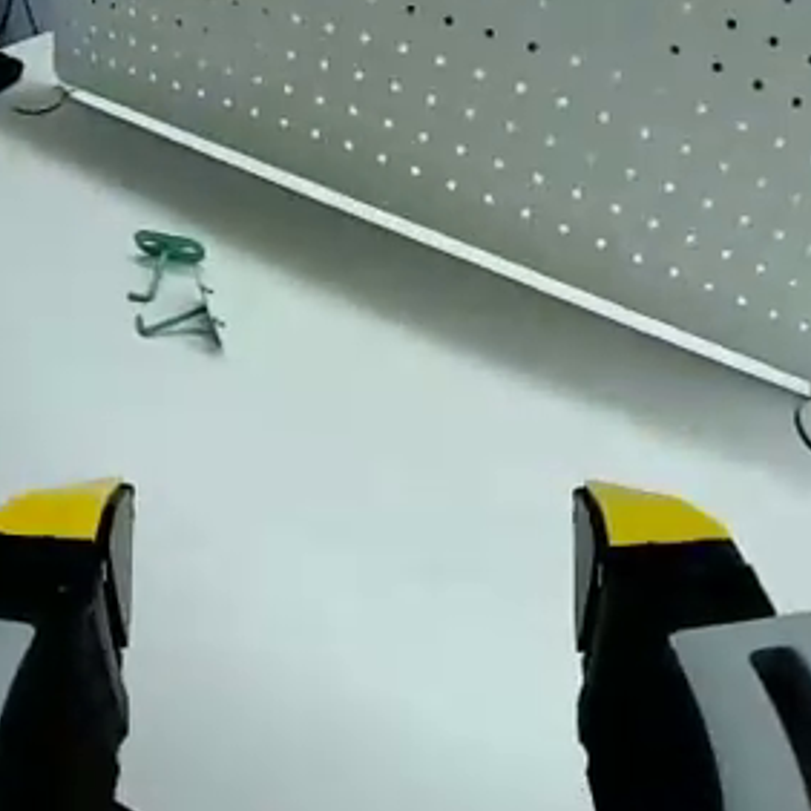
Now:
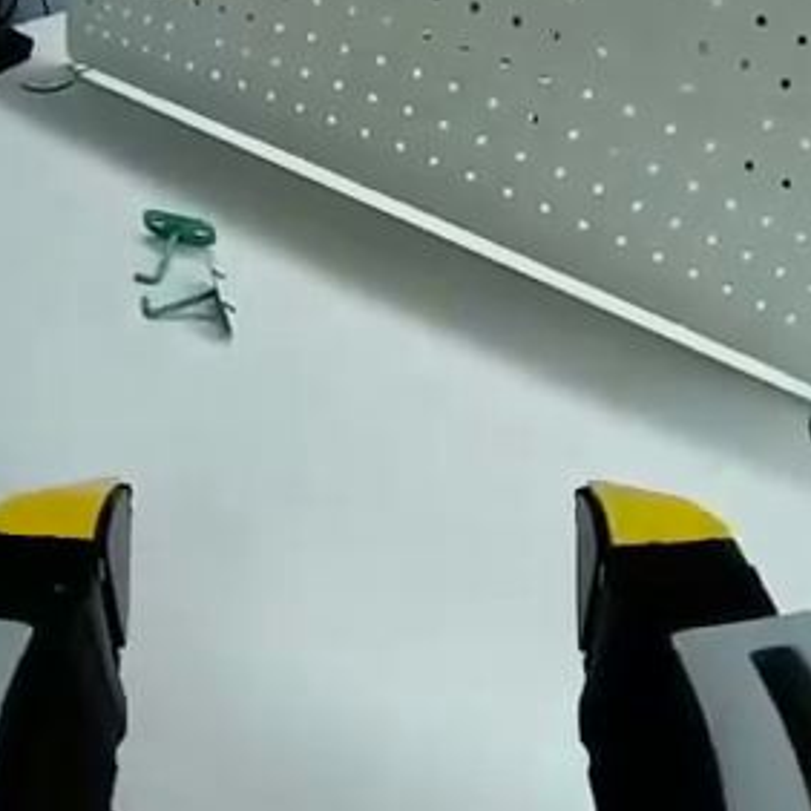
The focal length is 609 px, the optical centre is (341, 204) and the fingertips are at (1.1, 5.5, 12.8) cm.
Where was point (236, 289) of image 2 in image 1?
[226, 304]
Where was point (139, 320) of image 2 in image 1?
[133, 337]
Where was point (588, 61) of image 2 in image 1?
[561, 69]
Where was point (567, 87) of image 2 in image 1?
[543, 95]
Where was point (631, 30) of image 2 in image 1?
[603, 36]
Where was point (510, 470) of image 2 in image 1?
[501, 472]
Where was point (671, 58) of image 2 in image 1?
[643, 63]
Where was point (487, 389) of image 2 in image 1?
[475, 394]
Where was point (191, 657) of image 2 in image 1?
[195, 656]
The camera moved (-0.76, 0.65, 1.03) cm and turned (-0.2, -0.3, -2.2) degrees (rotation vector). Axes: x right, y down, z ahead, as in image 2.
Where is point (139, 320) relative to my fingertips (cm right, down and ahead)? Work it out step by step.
Same point in image 1: (133, 337)
Lens distortion: small
Corrected for the turn = (133, 337) rotated by (0.2, 0.3, 2.2) degrees = (132, 327)
Parallax in x = 132 - 139 = -7 px, too small to triangulate
Depth by eye ≈ 29.2 cm
Right of the camera ≈ -10.2 cm
Down from the camera ≈ 5.9 cm
Offset = (right, down, depth) - fingertips = (-10.2, 5.9, 29.2) - (1.1, 5.5, 12.8) = (-11.3, 0.4, 16.4) cm
Between the fingers? no
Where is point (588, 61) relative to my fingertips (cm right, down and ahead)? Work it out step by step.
Same point in image 1: (561, 69)
Lens distortion: too large to triangulate
Depth by eye ≈ 31.0 cm
Right of the camera ≈ 13.6 cm
Down from the camera ≈ -7.9 cm
Offset = (right, down, depth) - fingertips = (13.6, -7.9, 31.0) - (1.1, 5.5, 12.8) = (12.5, -13.4, 18.2) cm
Between the fingers? no
